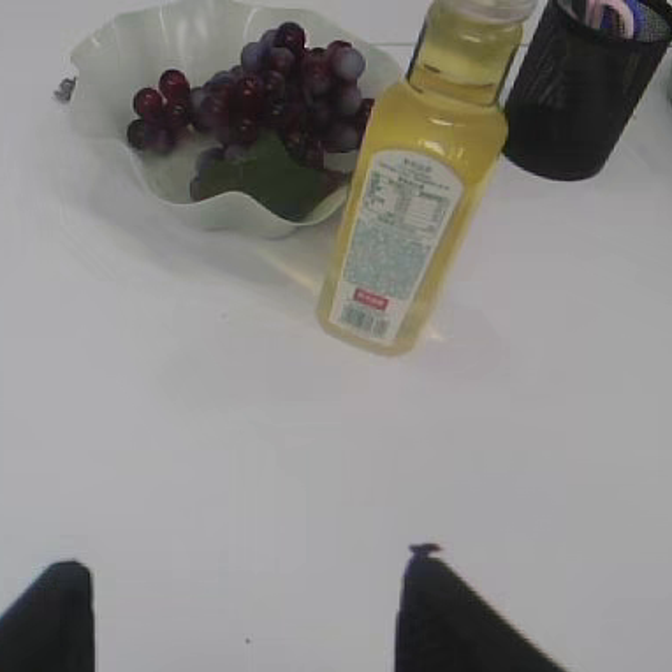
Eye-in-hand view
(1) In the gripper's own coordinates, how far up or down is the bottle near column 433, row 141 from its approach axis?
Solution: up by 4.0 cm
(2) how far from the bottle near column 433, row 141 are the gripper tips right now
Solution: approximately 30.0 cm
